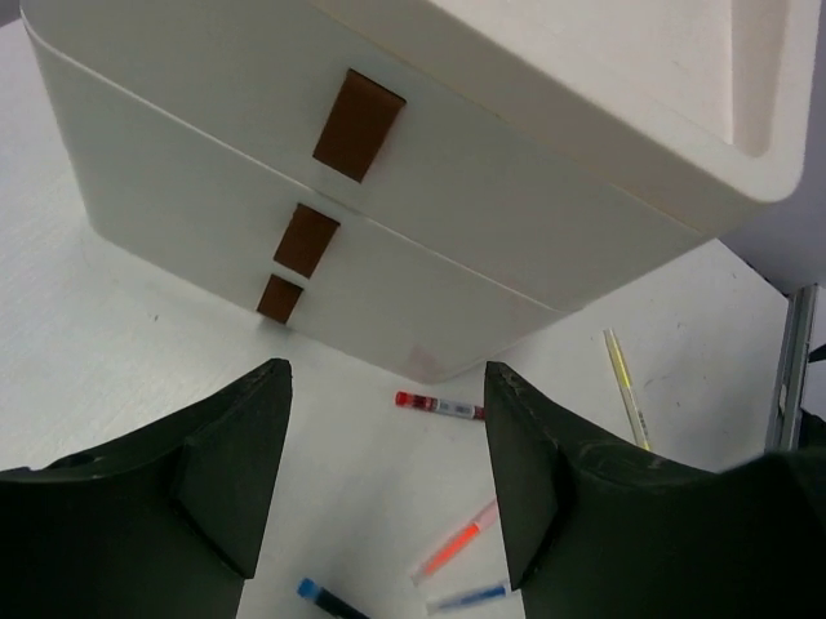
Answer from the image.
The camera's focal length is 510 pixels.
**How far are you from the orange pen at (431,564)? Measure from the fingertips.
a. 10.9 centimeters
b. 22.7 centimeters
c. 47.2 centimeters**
b.

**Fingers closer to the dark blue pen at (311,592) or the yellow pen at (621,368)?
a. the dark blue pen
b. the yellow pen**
a.

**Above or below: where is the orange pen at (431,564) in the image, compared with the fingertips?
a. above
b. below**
b.

